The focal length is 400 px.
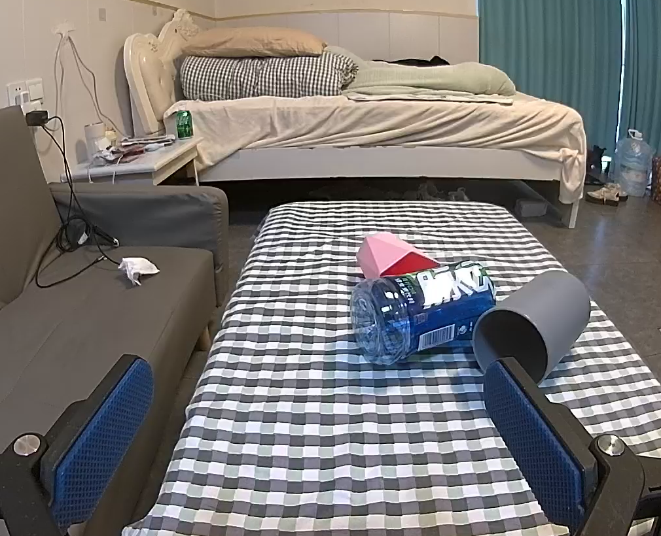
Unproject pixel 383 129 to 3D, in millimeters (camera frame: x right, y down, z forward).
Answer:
(226, -584, 1628)

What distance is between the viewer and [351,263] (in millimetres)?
471

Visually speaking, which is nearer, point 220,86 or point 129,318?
point 129,318

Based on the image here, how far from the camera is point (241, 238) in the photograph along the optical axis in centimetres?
173.9

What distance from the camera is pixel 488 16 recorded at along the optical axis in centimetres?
265.3

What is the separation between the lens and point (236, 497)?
21.2cm

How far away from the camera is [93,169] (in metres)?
1.17

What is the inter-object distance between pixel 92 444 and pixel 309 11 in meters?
3.32

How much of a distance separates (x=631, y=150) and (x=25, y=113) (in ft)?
11.23

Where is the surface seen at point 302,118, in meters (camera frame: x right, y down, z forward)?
(-0.119, -0.634, 1.627)

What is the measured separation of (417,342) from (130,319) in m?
0.62

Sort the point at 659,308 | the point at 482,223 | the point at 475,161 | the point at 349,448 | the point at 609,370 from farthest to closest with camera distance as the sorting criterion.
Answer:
the point at 475,161 > the point at 659,308 > the point at 482,223 > the point at 609,370 > the point at 349,448

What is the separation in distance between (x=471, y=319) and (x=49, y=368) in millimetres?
671

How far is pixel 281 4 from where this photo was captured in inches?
104.69

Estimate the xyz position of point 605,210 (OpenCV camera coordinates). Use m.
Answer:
(1.703, -0.326, 2.046)

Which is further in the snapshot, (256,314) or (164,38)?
(164,38)

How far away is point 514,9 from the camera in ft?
8.53

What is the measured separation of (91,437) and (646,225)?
104.79 inches

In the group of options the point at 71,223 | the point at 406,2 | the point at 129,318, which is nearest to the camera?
the point at 129,318

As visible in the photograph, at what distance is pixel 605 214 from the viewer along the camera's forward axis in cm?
200.5

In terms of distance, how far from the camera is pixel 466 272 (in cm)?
32.2

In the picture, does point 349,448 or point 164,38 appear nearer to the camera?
point 349,448

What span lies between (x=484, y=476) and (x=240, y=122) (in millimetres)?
1674
